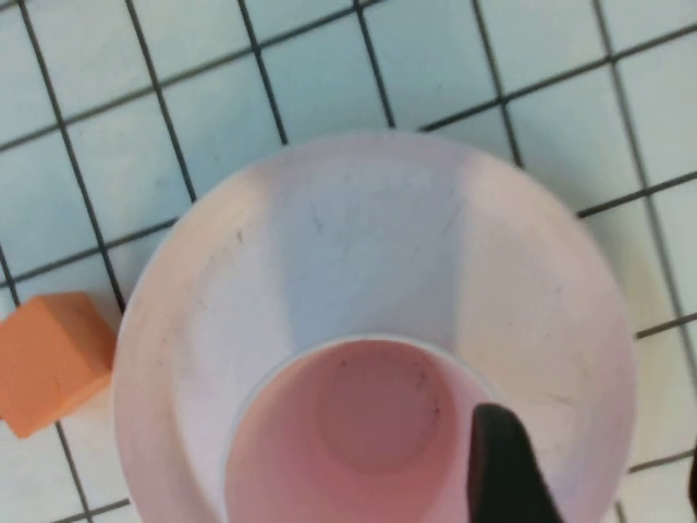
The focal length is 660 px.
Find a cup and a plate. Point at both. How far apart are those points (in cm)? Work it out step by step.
Cup: at (352, 435), depth ≈ 28.4 cm
Plate: at (395, 233), depth ≈ 28.4 cm
Offset in the image plane ≈ 8.9 cm
Depth offset = 28.4 − 28.4 = 0.0 cm
Straight-line distance = √(offset in the image plane² + depth offset²) = √(8.9² + 0.0²) = 8.9 cm
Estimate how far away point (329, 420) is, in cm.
28.5
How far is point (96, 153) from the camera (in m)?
0.30
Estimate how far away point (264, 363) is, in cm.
29.1
